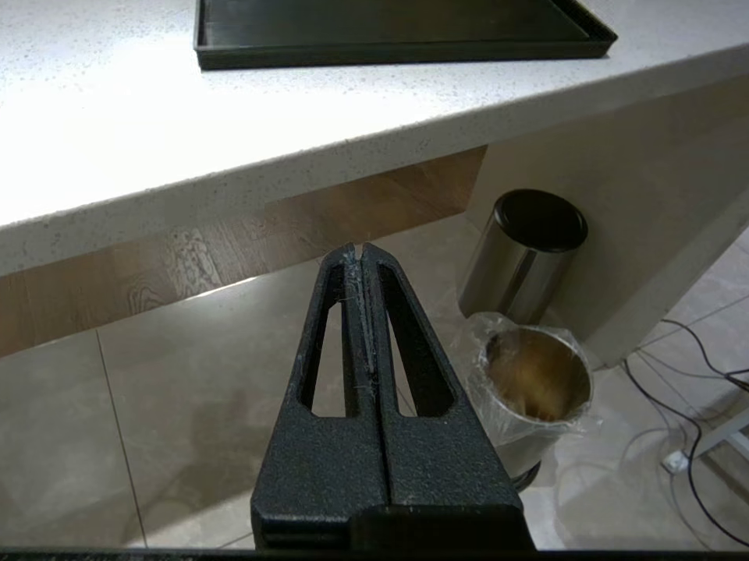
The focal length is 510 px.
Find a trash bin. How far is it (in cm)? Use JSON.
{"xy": [534, 236], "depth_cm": 111.7}
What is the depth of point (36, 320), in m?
1.270
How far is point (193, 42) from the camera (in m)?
0.379
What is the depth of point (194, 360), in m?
1.214
